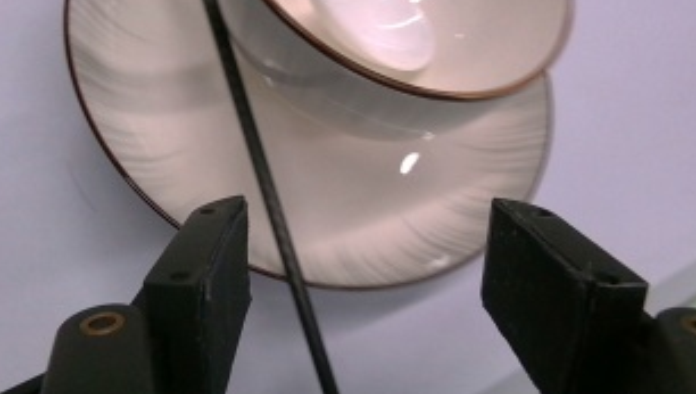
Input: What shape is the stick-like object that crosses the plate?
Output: Long, thin and straight
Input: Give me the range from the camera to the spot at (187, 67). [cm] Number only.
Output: 18.8
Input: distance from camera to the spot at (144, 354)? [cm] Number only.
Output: 6.0
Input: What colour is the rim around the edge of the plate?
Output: Dark brown
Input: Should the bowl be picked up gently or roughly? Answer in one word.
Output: Gently
